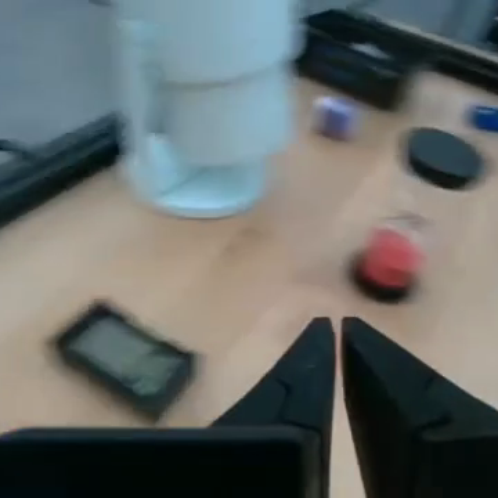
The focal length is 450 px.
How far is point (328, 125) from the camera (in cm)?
40.7
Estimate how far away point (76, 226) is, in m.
0.276
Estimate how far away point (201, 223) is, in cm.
29.9
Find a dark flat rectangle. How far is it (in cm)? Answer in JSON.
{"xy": [122, 357], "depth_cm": 20.2}
